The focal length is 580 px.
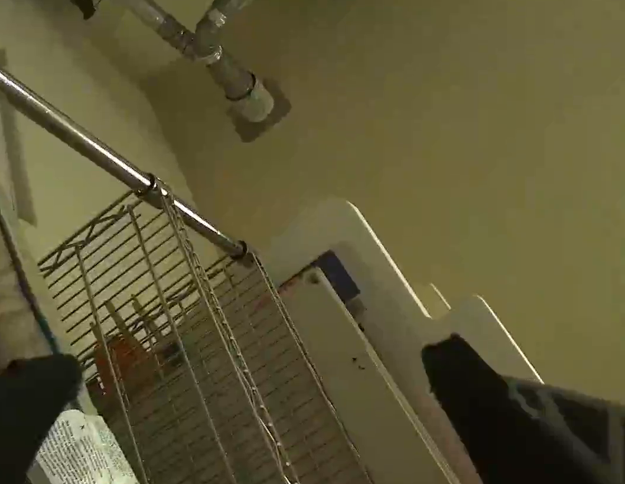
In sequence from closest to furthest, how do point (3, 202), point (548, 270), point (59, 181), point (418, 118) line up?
point (3, 202)
point (59, 181)
point (548, 270)
point (418, 118)

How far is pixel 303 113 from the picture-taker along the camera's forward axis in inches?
105.75

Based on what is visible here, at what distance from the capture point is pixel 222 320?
2.031ft

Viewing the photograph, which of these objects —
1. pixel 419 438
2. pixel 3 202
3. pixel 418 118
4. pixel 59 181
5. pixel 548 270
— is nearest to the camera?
pixel 3 202

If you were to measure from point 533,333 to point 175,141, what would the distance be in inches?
76.99

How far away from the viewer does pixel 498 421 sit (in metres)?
0.091

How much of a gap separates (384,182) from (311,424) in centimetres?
171.3

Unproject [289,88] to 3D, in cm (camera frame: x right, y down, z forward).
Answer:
(-10.5, -75.3, 277.3)

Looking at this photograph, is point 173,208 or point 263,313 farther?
point 263,313

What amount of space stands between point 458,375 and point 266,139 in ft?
8.766

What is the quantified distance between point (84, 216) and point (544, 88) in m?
1.790

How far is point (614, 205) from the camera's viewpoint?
6.527 feet

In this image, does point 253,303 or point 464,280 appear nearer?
point 253,303

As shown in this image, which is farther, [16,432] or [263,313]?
[263,313]

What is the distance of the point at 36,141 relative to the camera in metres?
1.718

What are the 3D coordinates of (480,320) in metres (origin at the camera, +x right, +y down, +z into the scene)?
(0.235, 0.109, 0.814)

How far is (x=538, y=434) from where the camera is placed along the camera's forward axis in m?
0.081

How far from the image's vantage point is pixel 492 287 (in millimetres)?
2058

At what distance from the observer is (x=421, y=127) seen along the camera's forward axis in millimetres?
2406

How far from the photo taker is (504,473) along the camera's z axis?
0.088 meters

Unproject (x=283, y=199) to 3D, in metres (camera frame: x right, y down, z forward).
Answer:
(-0.124, -0.194, 2.558)

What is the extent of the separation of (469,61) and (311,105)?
73.1 centimetres

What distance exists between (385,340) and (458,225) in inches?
55.88
